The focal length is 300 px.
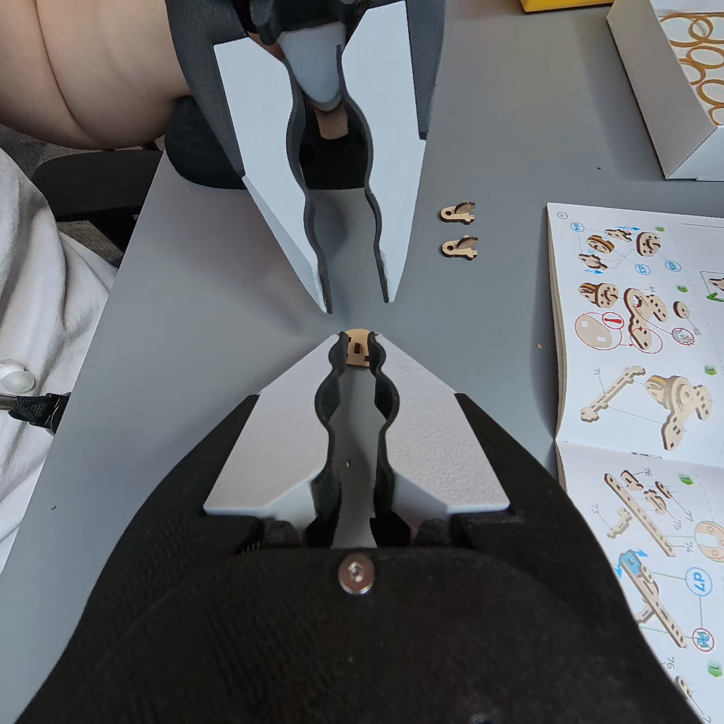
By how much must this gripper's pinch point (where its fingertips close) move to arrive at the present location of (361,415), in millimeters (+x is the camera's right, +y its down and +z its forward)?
(1, 41, 6)

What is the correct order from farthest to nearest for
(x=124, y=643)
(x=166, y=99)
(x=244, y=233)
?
(x=166, y=99) > (x=244, y=233) > (x=124, y=643)

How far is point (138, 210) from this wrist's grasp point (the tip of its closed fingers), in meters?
0.382

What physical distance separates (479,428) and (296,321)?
4.99 inches

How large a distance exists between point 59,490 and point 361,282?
19.3 centimetres

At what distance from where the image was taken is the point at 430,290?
18.2 cm

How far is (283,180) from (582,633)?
0.150 m

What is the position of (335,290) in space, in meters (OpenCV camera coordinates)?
(-0.016, -0.044, 0.185)

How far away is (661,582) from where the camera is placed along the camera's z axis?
0.124 metres

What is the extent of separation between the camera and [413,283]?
18.4cm

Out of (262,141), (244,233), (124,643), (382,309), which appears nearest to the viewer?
(124,643)

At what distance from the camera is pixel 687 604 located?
12.2 cm

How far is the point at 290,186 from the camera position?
0.400 ft

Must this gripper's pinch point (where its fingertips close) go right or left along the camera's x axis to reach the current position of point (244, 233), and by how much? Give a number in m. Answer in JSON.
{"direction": "left", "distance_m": 0.077}

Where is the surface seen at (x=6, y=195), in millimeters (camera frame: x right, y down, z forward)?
(-207, -97, 177)

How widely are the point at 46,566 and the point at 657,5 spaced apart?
56.1 cm

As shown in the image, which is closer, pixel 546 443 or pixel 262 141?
pixel 262 141

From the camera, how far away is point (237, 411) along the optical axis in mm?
89

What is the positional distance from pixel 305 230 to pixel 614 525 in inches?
7.20

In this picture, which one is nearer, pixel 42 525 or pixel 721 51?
pixel 42 525

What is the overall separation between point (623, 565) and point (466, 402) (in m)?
0.112

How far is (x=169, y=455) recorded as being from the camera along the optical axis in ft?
0.515

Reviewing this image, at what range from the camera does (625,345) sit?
15.2 centimetres

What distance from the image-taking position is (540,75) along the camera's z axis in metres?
0.240

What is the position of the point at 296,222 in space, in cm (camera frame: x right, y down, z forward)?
(-2.7, -5.8, 12.6)

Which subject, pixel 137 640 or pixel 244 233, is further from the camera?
pixel 244 233

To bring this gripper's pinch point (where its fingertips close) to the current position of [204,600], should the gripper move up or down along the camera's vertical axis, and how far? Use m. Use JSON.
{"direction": "down", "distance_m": 0.050}
